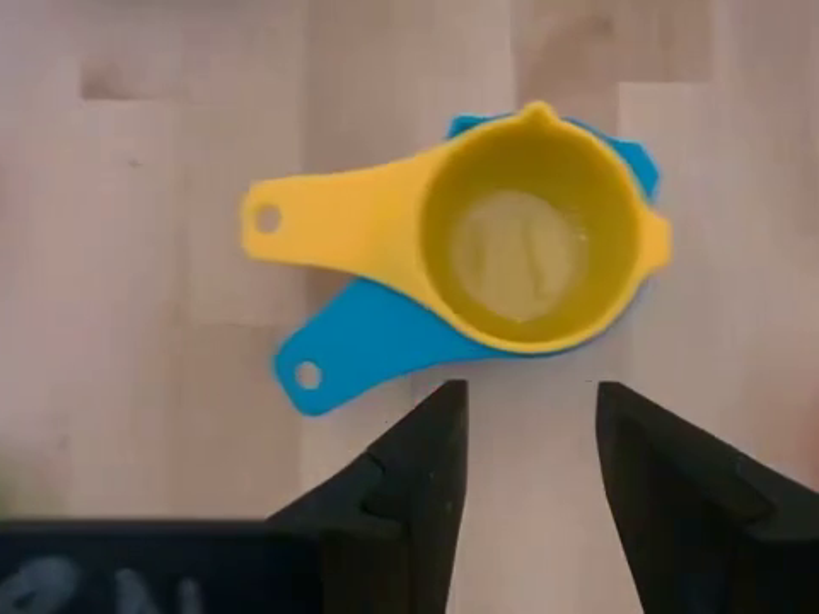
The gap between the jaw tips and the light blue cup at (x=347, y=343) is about 103 millimetres.
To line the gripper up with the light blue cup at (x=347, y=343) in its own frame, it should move 58 millimetres to the left and 24 millimetres down.
